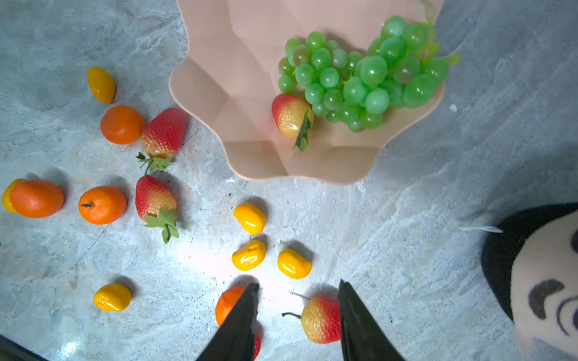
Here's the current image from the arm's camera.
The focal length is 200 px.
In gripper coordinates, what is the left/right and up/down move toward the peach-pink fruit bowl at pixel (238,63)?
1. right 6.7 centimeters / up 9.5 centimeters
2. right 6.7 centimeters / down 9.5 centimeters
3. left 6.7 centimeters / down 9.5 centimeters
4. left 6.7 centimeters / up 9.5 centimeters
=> 4.
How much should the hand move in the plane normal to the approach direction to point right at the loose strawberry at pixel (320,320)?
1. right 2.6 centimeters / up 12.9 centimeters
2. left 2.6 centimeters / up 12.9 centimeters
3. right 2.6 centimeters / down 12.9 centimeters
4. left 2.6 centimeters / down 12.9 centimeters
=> 3.
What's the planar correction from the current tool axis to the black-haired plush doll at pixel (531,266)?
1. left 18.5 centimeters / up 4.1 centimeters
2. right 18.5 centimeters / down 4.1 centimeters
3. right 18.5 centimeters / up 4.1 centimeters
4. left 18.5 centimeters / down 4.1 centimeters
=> 2.
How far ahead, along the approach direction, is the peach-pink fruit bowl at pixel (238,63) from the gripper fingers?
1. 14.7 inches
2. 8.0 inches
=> 2.
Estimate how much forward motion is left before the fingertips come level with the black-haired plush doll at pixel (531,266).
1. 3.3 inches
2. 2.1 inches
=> 2.
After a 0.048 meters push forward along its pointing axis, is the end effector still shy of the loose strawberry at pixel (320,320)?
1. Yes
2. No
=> 1.
